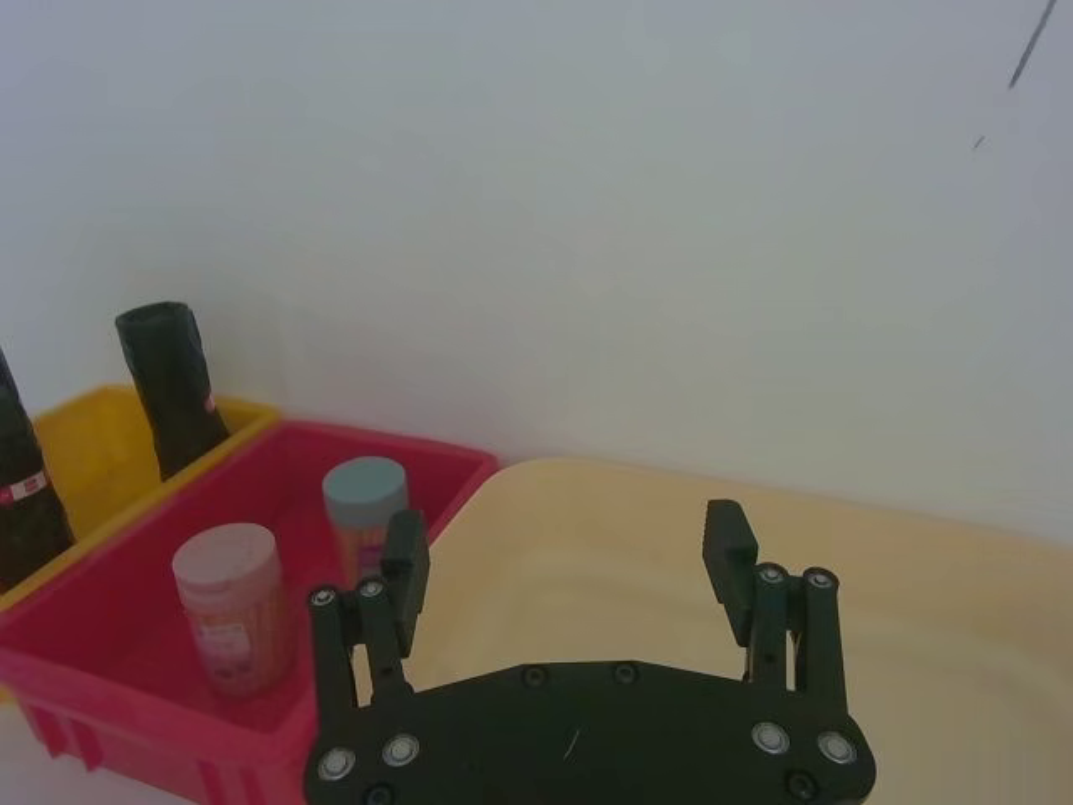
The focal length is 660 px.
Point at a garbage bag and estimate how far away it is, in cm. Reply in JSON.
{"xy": [158, 334], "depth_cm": 41.9}
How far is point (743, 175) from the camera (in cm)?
33.7
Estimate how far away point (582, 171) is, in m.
0.365
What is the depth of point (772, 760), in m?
0.099
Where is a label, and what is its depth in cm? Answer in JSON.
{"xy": [31, 485], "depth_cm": 37.5}
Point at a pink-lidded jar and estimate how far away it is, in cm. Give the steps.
Location: (228, 571)
Opposite edges: (216, 526), (257, 691)
Apparent size = √((257 - 216)² + (691 - 526)²) = 170 px
True size ≈ 9.0 cm
Distance = focal length · true size / apparent size = 660 · 9.0 / 170 = 34.9 cm
